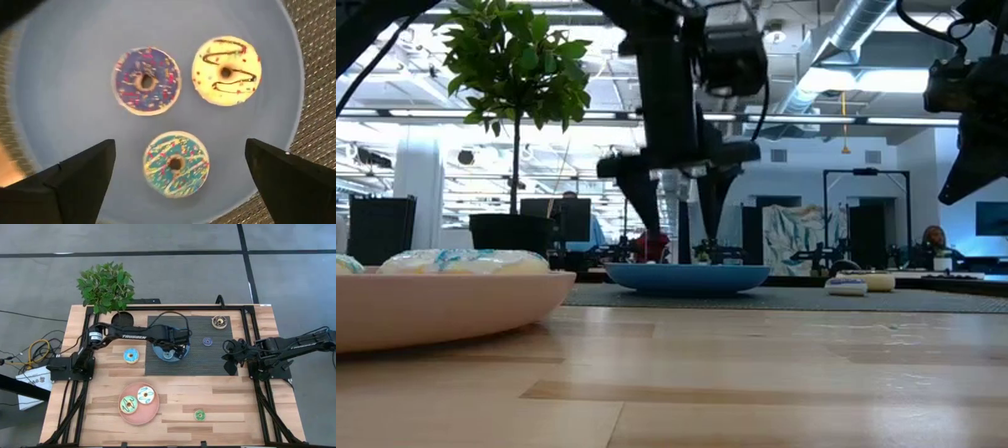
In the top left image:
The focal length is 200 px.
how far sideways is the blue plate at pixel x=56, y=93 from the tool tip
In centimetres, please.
left 9.3
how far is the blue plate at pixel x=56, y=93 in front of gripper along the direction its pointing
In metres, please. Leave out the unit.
0.054
